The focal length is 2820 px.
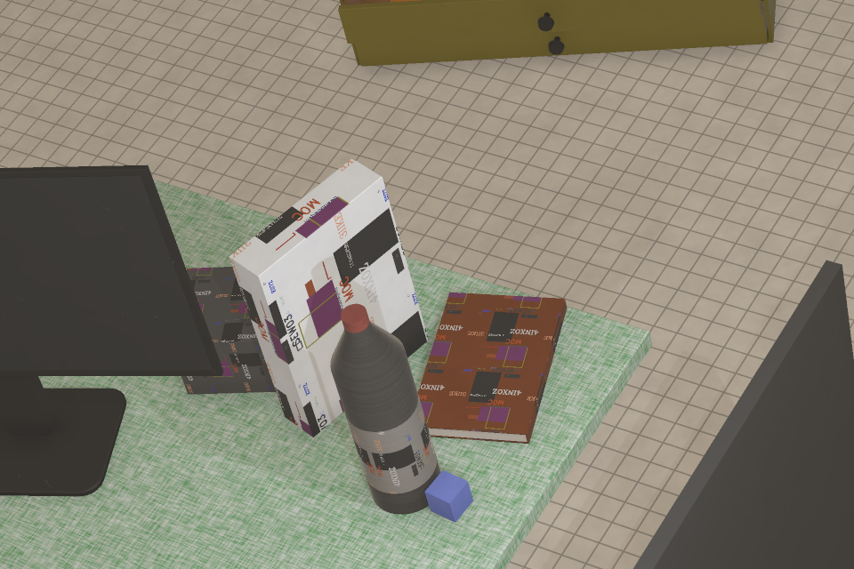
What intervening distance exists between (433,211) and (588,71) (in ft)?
1.280

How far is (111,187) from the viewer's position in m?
3.162

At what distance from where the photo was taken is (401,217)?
4.625 meters

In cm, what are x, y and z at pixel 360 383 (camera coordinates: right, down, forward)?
(-7.5, 11.3, 319.4)

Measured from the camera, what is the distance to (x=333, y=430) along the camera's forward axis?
3474 mm

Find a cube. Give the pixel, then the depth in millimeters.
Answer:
(448, 496), 3319 millimeters

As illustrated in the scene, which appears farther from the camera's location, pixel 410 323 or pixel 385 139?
pixel 385 139

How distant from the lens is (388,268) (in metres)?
3.423

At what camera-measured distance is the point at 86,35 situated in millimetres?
5097

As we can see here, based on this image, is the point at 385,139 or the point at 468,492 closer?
the point at 468,492

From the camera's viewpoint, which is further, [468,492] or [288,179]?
[288,179]

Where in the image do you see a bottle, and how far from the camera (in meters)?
[383,413], 3.229 meters

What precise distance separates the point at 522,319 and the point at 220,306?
1.240ft

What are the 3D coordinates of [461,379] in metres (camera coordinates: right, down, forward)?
(0.042, 0.117, 3.467)

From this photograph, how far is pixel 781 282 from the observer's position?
4.369 metres

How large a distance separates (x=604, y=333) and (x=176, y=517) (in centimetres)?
57.5

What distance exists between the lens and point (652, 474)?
163.70 inches

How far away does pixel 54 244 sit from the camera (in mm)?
3252

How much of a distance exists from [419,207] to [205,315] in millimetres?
1163
